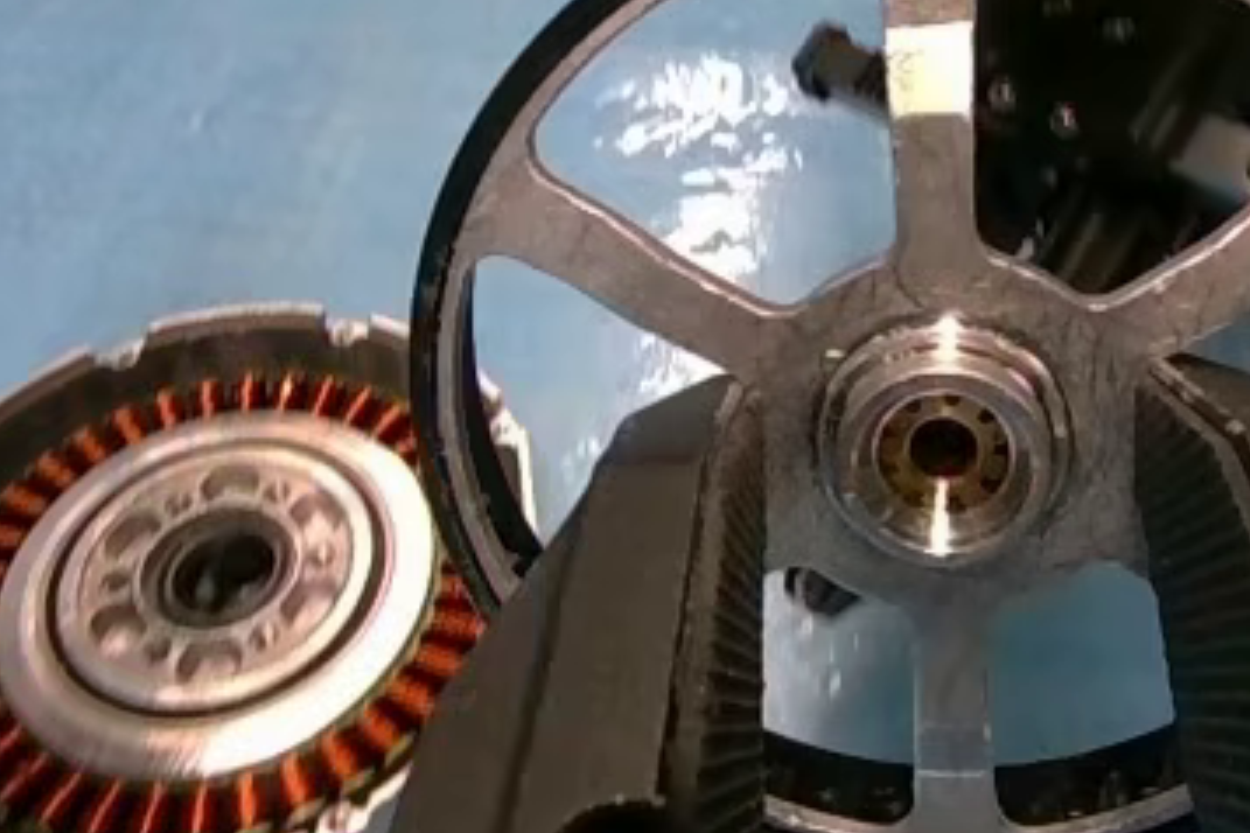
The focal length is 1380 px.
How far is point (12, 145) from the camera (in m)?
0.276
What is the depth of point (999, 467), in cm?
10.0
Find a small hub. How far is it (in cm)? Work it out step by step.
Position in the image: (940, 421)
Edges: (824, 441), (1066, 441)
Size in pixels = 1066 - 824 = 242 px
Real size ≈ 1.7 cm
Depth = focal length * real size / size in pixels = 1380 * 1.7 / 242 = 9.7 cm
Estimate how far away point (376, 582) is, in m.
0.185
